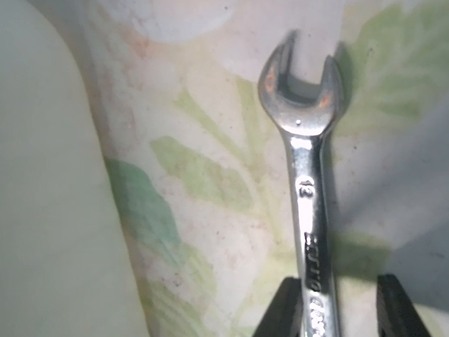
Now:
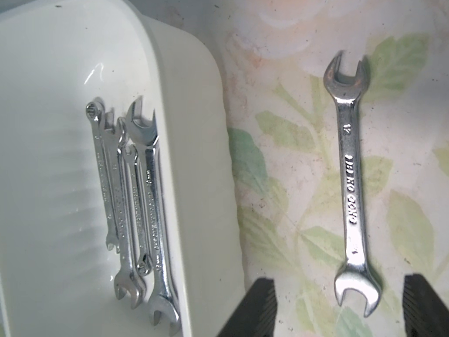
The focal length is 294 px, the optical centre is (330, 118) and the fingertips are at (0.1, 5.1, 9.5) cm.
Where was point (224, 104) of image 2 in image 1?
[94, 123]
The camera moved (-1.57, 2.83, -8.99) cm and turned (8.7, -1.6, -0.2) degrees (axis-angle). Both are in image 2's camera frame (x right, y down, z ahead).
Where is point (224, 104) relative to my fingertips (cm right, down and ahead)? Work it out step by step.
In image 1: (94, 123)
Lens distortion: small
Without the rotation = (94, 123) rotated by (-8.7, 1.6, 0.2) degrees = (104, 167)
Shift in x = 104 - 224 = -120 px
Pixels from centre = 104 - 330 = -226 px
Depth = (focal length * move right - pixels from centre * move ahead) / shift = (294 * (-1.57) - (-226) * (-8.99)) / (-120) = (-461.58 - 2031.74) / (-120) = -2493.32 / (-120) = 20.8 cm
Right of the camera = (x - centre x) * depth / focal length = (224 - 330) * 20.8 / 294 = -7.5 cm
Down from the camera = (y - centre y) * depth / focal length = (104 - 118) * 20.8 / 294 = -1.0 cm
From the fingertips = (right, down, depth) - fingertips = (-7.5, -1.0, 20.8) - (0.1, 5.1, 9.5) = (-7.6, -6.1, 11.3) cm
Between the fingers? no
